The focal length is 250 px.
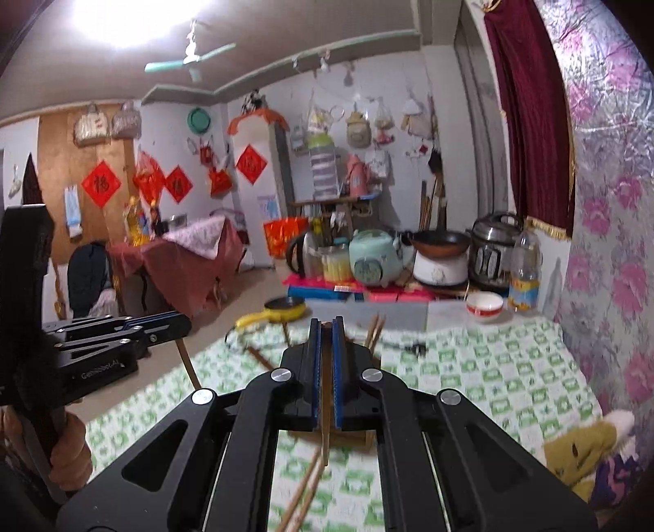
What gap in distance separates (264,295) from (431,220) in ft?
5.590

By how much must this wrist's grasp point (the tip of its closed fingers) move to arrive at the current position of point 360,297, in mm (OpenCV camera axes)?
(126, 104, 841)

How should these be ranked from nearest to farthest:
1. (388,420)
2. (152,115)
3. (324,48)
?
(388,420) → (324,48) → (152,115)

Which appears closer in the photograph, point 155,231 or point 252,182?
point 155,231

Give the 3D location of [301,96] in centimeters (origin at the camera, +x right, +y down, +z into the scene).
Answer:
(-29.1, -181.1, 232.5)

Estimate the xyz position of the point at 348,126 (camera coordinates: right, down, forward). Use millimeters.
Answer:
(203, -1339, 2243)

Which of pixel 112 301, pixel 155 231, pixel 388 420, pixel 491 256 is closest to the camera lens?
pixel 388 420

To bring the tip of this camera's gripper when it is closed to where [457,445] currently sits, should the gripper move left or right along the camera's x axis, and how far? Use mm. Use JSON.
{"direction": "right", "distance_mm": 32}

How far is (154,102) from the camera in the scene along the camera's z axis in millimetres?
1851

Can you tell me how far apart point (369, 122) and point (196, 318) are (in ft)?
7.912

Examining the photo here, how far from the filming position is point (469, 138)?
68.74 inches

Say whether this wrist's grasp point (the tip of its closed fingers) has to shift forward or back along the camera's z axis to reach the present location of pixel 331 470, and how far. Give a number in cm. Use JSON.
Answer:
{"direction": "forward", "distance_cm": 14.8}

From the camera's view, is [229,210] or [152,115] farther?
[229,210]

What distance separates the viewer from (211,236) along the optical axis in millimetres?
1795

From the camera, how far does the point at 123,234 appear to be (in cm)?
177.7

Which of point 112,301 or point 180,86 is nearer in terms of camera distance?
point 112,301

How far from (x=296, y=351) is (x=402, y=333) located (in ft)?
1.997

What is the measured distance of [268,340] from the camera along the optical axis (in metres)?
0.689

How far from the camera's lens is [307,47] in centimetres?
168.4

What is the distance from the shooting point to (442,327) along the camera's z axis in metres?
0.652

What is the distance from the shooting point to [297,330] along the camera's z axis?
0.754 meters

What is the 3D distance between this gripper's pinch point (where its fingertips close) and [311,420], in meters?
0.066

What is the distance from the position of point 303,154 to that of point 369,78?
109.6cm

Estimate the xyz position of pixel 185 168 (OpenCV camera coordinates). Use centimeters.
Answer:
(-164.7, -107.5, 244.0)

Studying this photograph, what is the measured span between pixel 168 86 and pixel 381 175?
93.76 inches

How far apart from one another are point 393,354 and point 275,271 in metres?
2.348

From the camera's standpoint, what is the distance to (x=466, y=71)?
149.9 cm
